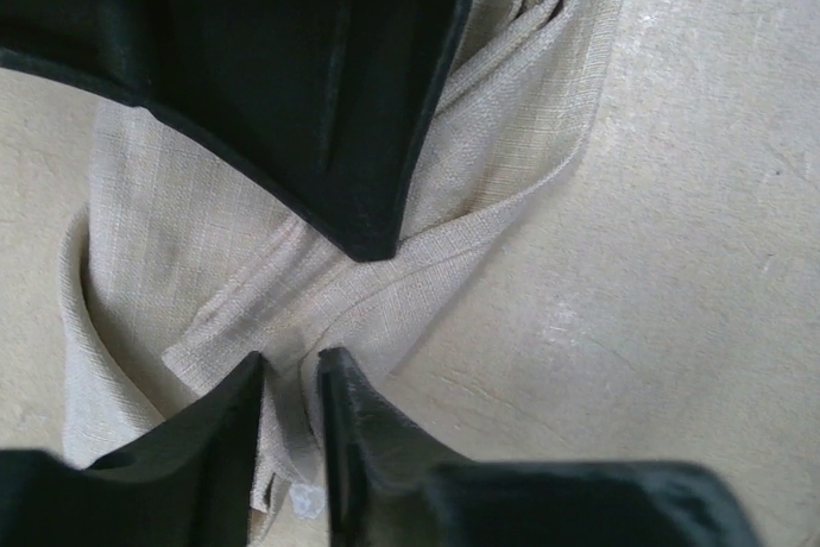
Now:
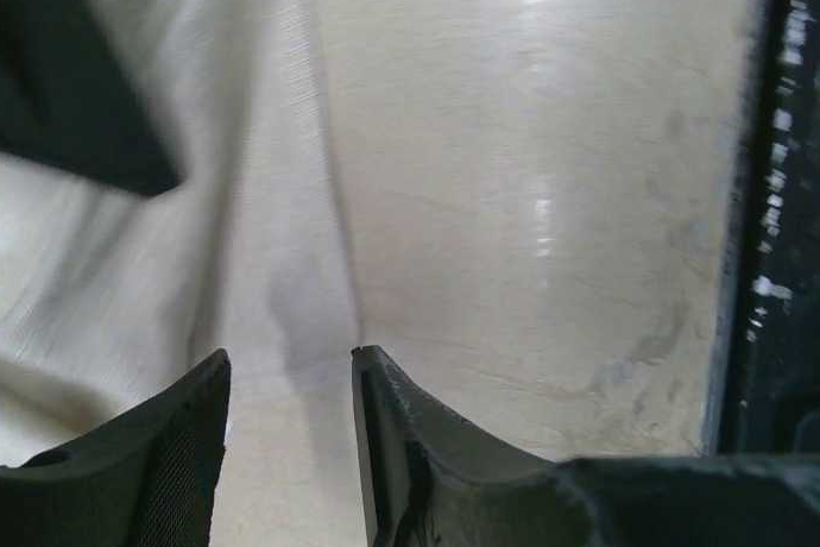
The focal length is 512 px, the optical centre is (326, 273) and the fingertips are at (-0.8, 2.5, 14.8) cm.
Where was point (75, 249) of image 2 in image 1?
[272, 290]
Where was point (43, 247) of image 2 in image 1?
[240, 276]
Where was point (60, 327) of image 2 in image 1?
[223, 361]
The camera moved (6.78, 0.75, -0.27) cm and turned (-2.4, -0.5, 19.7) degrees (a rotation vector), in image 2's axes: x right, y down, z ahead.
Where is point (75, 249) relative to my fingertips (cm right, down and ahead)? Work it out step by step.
Match in image 1: (272, 290)
Lens distortion: small
Without the rotation = (272, 290) rotated by (2.4, 0.5, -19.7) degrees = (282, 285)
Disparity in x = 282 − 75 = 207 px
Pixels from centre = 282 − 326 = -44 px
Depth = (focal length × move right − pixels from centre × move ahead) ÷ disparity = (512 × 6.78 − (-44) × (-0.27)) ÷ 207 = (3471.36 − 11.88) ÷ 207 = 3459.48 ÷ 207 = 16.7 cm
Right of the camera = (x − centre x) × depth ÷ focal length = (75 − 326) × 16.7 ÷ 512 = -8.2 cm
Down from the camera = (y − centre y) × depth ÷ focal length = (249 − 273) × 16.7 ÷ 512 = -0.8 cm
From the fingertips = (right, down, depth) − fingertips = (-8.2, -0.8, 16.7) − (-0.8, 2.5, 14.8) = (-7.4, -3.3, 1.9) cm
Would closing now pinch that exact spot? no
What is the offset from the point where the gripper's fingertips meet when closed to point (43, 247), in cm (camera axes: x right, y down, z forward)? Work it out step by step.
Match in image 1: (240, 276)
Lens distortion: small
Without the rotation = (240, 276) rotated by (2.4, 0.5, -19.7) degrees = (247, 283)
Disparity in x = 247 − 43 = 204 px
Pixels from centre = 247 − 326 = -79 px
Depth = (focal length × move right − pixels from centre × move ahead) ÷ disparity = (512 × 6.78 − (-79) × (-0.27)) ÷ 204 = (3471.36 − 21.33) ÷ 204 = 3450.03 ÷ 204 = 16.9 cm
Right of the camera = (x − centre x) × depth ÷ focal length = (43 − 326) × 16.9 ÷ 512 = -9.3 cm
Down from the camera = (y − centre y) × depth ÷ focal length = (247 − 273) × 16.9 ÷ 512 = -0.9 cm
From the fingertips = (right, down, depth) − fingertips = (-9.3, -0.9, 16.9) − (-0.8, 2.5, 14.8) = (-8.5, -3.4, 2.1) cm
Would closing now pinch that exact spot? no
